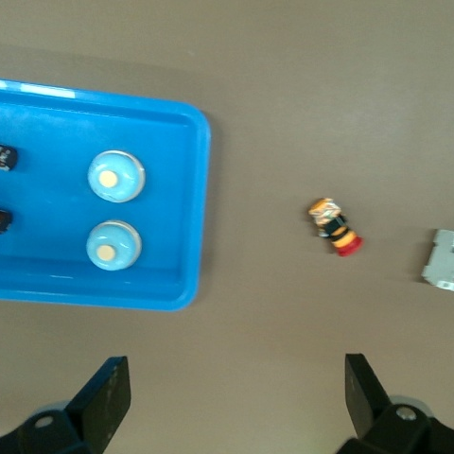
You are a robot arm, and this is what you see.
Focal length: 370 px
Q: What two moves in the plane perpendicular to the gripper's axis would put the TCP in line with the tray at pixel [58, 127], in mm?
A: 237 to the left, then 151 up
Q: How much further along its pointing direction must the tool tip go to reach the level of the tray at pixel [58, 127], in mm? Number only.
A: 305
